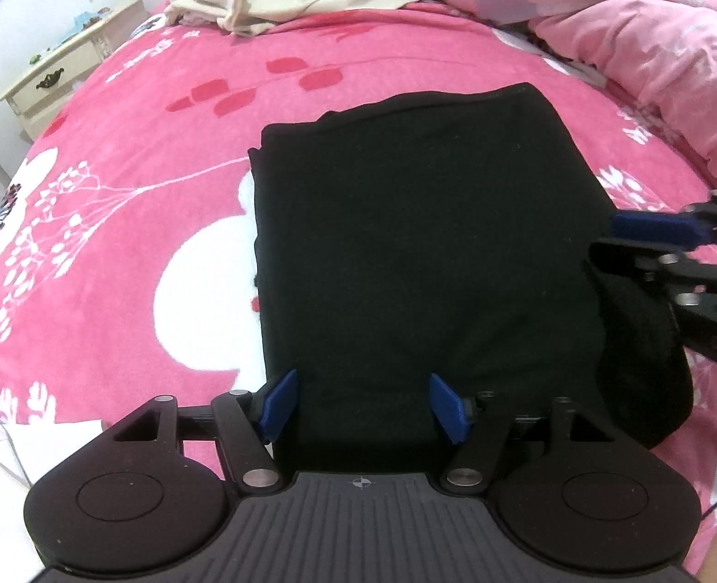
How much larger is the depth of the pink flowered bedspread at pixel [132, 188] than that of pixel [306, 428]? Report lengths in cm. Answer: Depth difference is 9.5 cm.
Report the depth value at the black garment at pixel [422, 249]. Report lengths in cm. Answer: About 18.3 cm from the camera.
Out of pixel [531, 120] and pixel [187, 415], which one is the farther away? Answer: Pixel [531, 120] sits farther back.
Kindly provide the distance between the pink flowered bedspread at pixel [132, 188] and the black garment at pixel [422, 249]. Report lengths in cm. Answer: 24.8 cm or so.
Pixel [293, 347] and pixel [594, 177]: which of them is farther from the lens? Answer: I'd go with pixel [594, 177].
